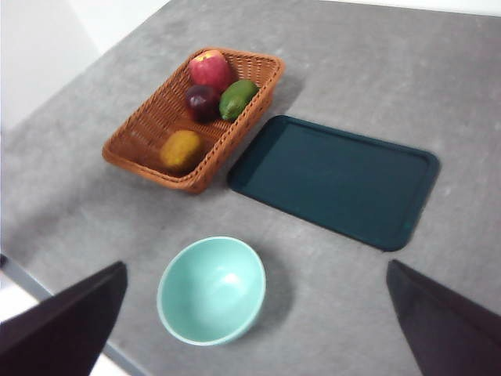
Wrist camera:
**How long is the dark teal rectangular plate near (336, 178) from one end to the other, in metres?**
About 0.27 m.

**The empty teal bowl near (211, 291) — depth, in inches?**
About 17 in.

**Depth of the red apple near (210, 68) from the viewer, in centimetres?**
About 59 cm.

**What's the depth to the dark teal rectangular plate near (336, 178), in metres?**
About 0.49 m.

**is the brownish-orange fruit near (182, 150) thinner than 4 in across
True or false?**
True.

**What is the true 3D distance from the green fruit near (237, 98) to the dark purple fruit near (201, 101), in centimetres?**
About 6 cm.

